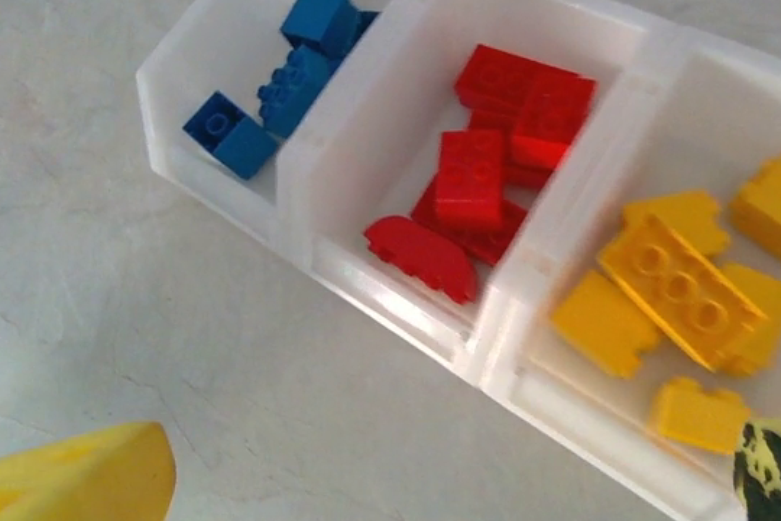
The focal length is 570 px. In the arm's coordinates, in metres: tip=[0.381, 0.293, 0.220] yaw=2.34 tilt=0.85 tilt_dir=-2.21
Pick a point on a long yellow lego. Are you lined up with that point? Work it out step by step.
Long yellow lego: at (676, 285)
Spot straight below the gripper: (527, 456)
Offset right in the picture ≈ 0.070 m
Offset up in the picture ≈ 0.066 m
Picture right, in the arm's axes = (cos(yaw), sin(yaw)) = (cos(2.34), sin(2.34)) = (-0.696, 0.718)
Picture up, in the arm's axes = (-sin(yaw), cos(yaw)) = (-0.718, -0.696)
Move = offset right × picture right + offset up × picture up = 0.070 × (-0.696, 0.718) + 0.066 × (-0.718, -0.696) = (-0.096, 0.004) m
Target = tip + move = (0.381, 0.293) + (-0.096, 0.004) = (0.285, 0.297) m
Length of the move = √((-0.096)² + 0.004²) = 0.096 m
Lined up (within 0.02 m)? 0.096 ≥ 0.02, so no
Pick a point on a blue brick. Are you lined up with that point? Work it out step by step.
Blue brick: at (297, 83)
Spot straight below the gripper: (527, 456)
Offset right in the picture ≈ -0.119 m
Offset up in the picture ≈ 0.202 m
Picture right, in the arm's axes = (cos(yaw), sin(yaw)) = (cos(2.34), sin(2.34)) = (-0.696, 0.718)
Picture up, in the arm's axes = (-sin(yaw), cos(yaw)) = (-0.718, -0.696)
Move = offset right × picture right + offset up × picture up = -0.119 × (-0.696, 0.718) + 0.202 × (-0.718, -0.696) = (-0.062, -0.226) m
Target = tip + move = (0.381, 0.293) + (-0.062, -0.226) = (0.319, 0.067) m
Length of the move = √((-0.062)² + (-0.226)²) = 0.234 m
Lined up (within 0.02 m)? 0.234 ≥ 0.02, so no
